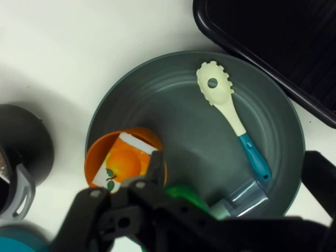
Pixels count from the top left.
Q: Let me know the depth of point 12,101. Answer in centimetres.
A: about 32.5 cm
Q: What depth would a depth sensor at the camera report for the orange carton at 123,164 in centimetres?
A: about 22.4 cm
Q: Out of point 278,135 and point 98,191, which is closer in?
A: point 98,191
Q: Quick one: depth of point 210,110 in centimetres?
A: about 30.8 cm
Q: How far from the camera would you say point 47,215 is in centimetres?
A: about 35.6 cm
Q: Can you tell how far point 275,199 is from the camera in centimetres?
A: about 31.3 cm
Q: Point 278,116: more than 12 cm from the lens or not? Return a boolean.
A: true
